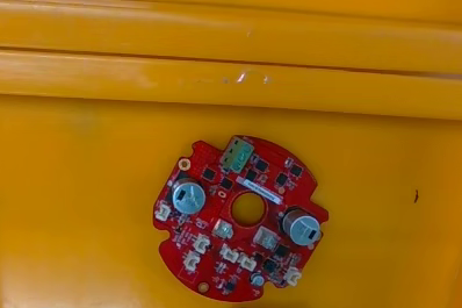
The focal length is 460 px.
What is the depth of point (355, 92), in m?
0.169
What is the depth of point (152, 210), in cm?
25.0
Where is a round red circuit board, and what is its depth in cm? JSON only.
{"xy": [204, 242], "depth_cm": 24.5}
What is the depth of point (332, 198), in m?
0.254
